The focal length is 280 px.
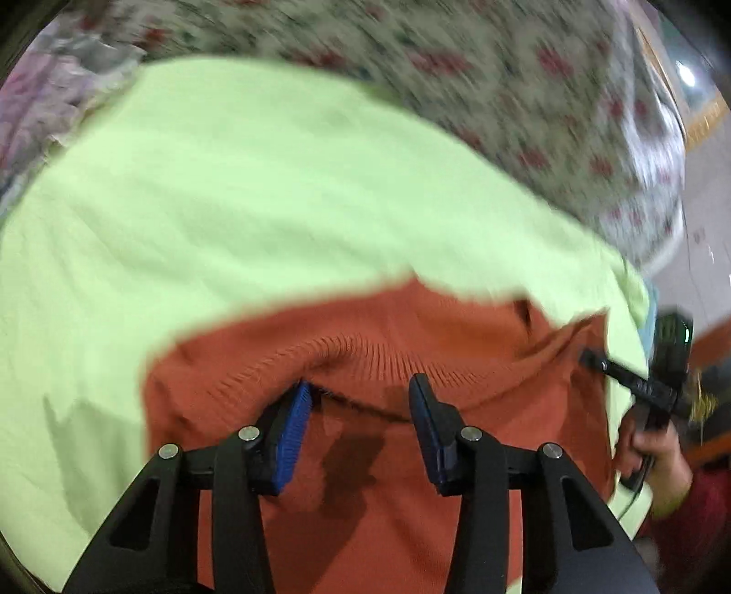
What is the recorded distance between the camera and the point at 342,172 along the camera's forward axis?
0.581 ft

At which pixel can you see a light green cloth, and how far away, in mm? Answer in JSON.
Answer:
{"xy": [256, 192], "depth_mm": 149}

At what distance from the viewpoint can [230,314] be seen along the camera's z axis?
0.135 meters

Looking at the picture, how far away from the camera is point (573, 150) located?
21.8 centimetres

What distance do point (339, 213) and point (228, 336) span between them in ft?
0.328

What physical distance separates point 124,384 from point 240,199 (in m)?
0.119

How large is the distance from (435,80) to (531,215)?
0.193 meters

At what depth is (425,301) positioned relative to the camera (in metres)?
0.180

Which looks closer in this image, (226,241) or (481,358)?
(226,241)

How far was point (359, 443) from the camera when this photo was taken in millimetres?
130

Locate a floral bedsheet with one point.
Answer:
(503, 82)

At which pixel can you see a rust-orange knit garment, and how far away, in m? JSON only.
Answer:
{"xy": [375, 329], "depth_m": 0.154}

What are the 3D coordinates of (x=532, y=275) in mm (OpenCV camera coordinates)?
(185, -35, 260)

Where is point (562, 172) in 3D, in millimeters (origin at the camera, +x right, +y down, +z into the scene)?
(254, -169, 254)

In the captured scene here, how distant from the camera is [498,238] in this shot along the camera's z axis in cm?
23.9

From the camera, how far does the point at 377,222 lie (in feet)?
0.596

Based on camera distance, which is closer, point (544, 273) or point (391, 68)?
point (391, 68)

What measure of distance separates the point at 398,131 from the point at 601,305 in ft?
1.420

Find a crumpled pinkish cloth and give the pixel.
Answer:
[50, 92]

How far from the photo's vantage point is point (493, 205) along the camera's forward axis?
24.2 centimetres

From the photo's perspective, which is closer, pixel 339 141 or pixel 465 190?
pixel 339 141
